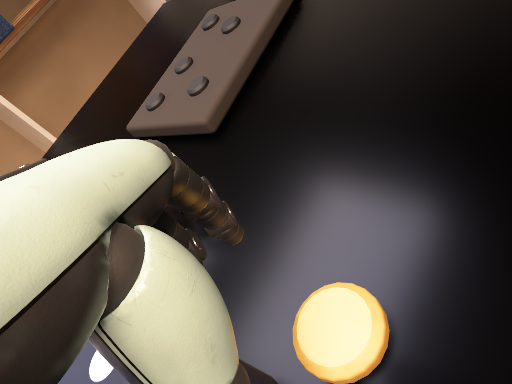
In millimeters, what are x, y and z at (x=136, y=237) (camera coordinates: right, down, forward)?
(-27, 10, 90)

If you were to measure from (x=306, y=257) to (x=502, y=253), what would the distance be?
0.143 m

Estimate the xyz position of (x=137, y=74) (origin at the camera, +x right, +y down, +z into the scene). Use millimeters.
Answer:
(-252, -250, 857)

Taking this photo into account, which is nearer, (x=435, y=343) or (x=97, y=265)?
(x=97, y=265)

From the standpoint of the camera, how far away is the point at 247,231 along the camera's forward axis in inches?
15.72

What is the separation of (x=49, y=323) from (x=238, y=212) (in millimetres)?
360

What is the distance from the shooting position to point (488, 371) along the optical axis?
22.8 cm

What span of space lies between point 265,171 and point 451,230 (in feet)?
0.672

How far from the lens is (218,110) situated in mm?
536

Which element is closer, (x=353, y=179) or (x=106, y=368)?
(x=106, y=368)

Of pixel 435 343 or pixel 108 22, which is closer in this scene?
pixel 435 343

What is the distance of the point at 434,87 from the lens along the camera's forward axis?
1.234ft

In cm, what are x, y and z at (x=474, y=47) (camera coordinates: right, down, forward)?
(20.5, -13.6, 37.8)

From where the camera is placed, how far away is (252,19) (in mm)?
625

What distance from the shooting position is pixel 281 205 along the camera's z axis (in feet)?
1.295

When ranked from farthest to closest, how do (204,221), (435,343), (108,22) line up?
(108,22)
(435,343)
(204,221)

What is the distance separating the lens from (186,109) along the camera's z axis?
567 millimetres

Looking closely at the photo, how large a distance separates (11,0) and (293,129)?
244.8 cm

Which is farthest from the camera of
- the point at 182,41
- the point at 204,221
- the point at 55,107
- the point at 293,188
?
the point at 55,107

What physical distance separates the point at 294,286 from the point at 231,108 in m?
0.305

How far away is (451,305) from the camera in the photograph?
0.259 meters

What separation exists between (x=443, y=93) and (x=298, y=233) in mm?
183

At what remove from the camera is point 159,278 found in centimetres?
8.6
